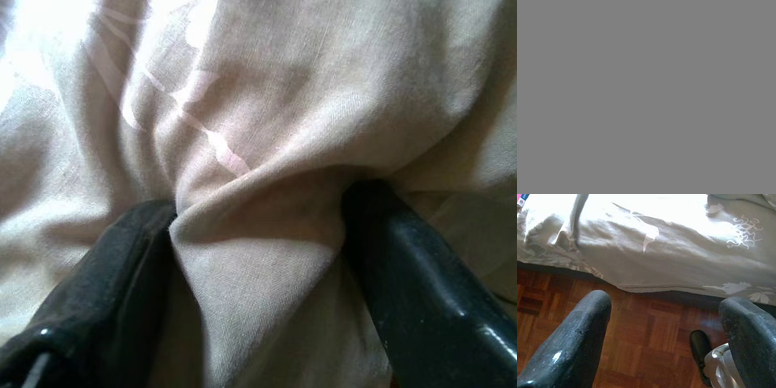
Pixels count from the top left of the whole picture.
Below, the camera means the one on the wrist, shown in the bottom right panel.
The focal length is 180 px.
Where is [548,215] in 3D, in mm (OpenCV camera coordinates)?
(-194, -149, 361)

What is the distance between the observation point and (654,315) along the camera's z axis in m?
0.728

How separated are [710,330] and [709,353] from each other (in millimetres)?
293

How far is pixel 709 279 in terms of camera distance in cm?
34.0

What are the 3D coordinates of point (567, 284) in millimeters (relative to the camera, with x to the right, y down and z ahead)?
(-359, -29, 838)

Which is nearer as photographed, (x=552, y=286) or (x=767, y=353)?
(x=767, y=353)

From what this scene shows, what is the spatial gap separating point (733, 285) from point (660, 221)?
18.3 cm

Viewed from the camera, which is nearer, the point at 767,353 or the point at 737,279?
the point at 767,353

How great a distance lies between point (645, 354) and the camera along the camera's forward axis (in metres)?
0.712

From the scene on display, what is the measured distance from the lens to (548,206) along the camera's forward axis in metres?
0.361

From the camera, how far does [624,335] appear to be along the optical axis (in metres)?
0.741

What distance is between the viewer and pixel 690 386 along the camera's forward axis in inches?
25.99

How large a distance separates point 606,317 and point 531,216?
1.269 ft

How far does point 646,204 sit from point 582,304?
28.6cm

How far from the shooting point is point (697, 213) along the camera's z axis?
0.964 feet

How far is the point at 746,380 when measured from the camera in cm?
7.3

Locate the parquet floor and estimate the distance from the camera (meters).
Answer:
(642, 338), 0.724 meters
